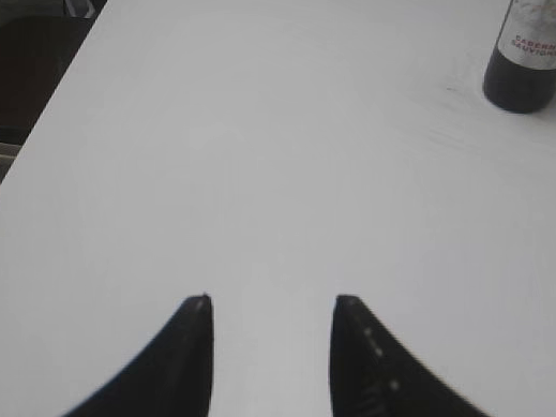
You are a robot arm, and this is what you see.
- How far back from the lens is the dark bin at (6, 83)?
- approx. 82.4 centimeters
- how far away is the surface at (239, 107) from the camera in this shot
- approx. 46.8 centimeters
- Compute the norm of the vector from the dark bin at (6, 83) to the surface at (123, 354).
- approx. 66.4 centimeters
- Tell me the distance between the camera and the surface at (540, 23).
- approx. 39.1 centimeters
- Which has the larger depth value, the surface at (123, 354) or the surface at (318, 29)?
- the surface at (318, 29)
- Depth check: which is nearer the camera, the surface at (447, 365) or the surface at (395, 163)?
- the surface at (447, 365)
